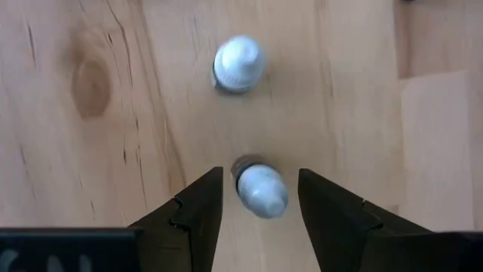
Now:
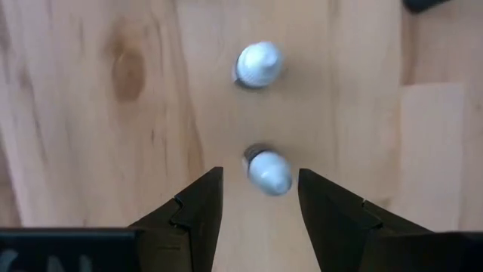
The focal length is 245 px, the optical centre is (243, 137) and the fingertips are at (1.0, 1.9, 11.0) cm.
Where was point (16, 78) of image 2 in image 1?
out of view
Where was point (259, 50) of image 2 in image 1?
[236, 45]
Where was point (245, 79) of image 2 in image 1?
[225, 83]
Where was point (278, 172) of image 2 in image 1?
[271, 190]
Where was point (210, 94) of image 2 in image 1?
[188, 102]
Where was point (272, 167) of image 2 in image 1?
[263, 184]
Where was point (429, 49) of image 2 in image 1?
[425, 39]
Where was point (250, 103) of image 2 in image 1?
[233, 109]
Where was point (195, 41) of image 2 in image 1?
[167, 44]
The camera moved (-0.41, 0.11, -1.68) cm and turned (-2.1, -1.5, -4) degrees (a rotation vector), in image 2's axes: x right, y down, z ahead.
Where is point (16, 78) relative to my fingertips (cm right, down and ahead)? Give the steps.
In image 1: out of view, so can't triangulate
Depth by eye ≈ 12.3 cm
Right of the camera = (x - centre x) * depth / focal length = (16 - 243) * 12.3 / 245 = -11.4 cm
Down from the camera = (y - centre y) * depth / focal length = (78 - 137) * 12.3 / 245 = -3.0 cm
From the fingertips = (right, down, depth) - fingertips = (-11.4, -3.0, 12.3) - (1.0, 1.9, 11.0) = (-12.4, -4.9, 1.3) cm
If I closed now, would that point be between the fingertips? no
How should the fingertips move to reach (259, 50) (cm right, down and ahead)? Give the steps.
In image 1: (236, 45)
Lens distortion: small
With the camera's turn undone = (236, 45) rotated by (2.1, 1.5, 4) degrees = (249, 35)
Disparity in y = 35 - 50 = -15 px
Pixels from centre = 35 - 137 = -102 px
Depth = (focal length * move down - pixels from centre * move ahead) / disparity = (245 * 0.11 - (-102) * (-1.68)) / (-15) = (26.95 - 171.36) / (-15) = -144.41 / (-15) = 9.6 cm
Right of the camera = (x - centre x) * depth / focal length = (259 - 243) * 9.6 / 245 = 0.6 cm
Down from the camera = (y - centre y) * depth / focal length = (50 - 137) * 9.6 / 245 = -3.4 cm
From the fingertips = (right, down, depth) - fingertips = (0.6, -3.4, 9.6) - (1.0, 1.9, 11.0) = (-0.4, -5.3, -1.4) cm
If I closed now, would that point be between the fingertips? no
